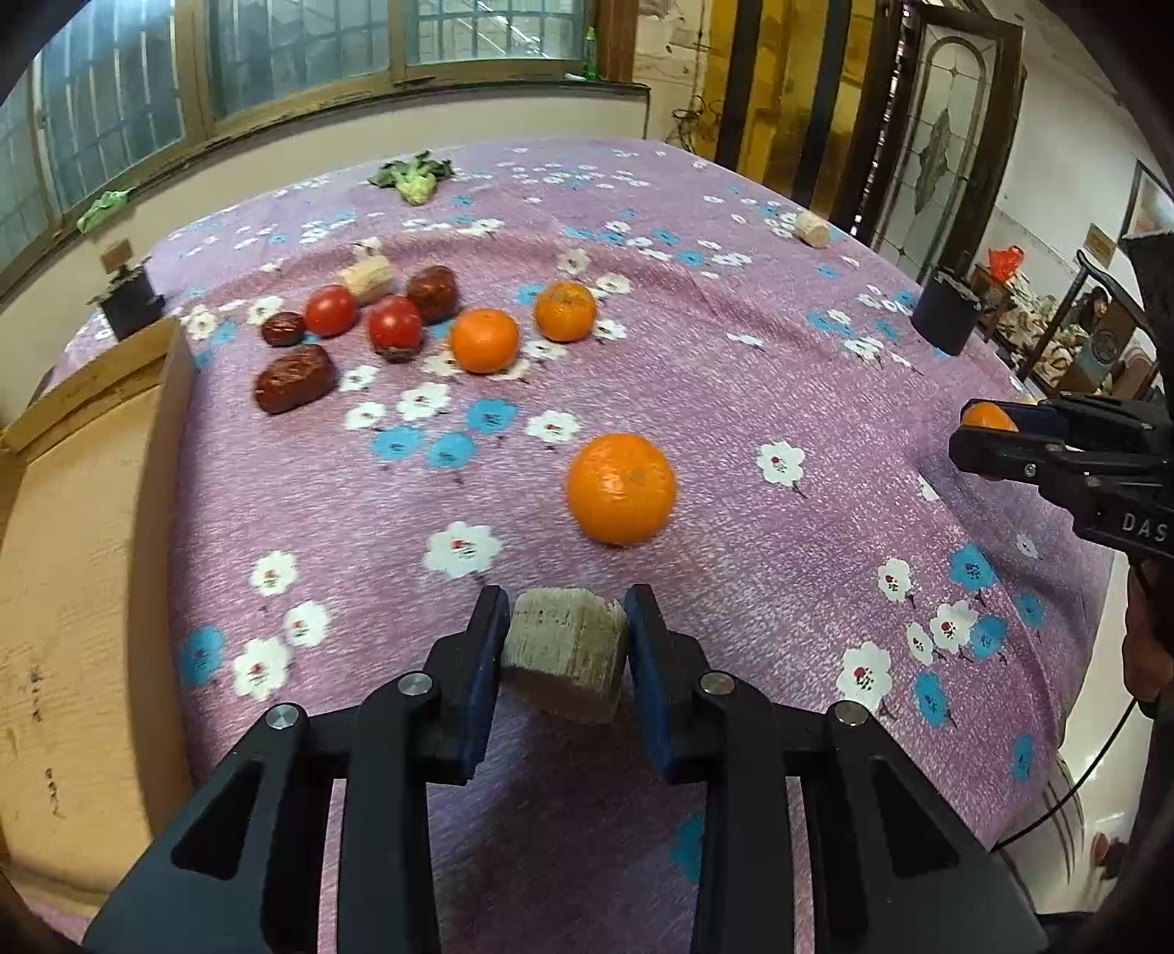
Would a block dropped immediately to the image-left of the orange seen at (x=621, y=485) crowd the space between the orange seen at (x=621, y=485) and the green leafy vegetable seen at (x=413, y=177)? Yes
Pushing the green leafy vegetable seen at (x=413, y=177) away from the orange seen at (x=621, y=485): right or left, camera view? Left
Suppose someone insists the orange seen at (x=621, y=485) is not farther from the camera than the green leafy vegetable seen at (x=413, y=177). Are they wrong or right? Right
Would the orange seen at (x=621, y=485) lead if the orange seen at (x=621, y=485) and the green leafy vegetable seen at (x=413, y=177) got reeled in toward the camera together? Yes
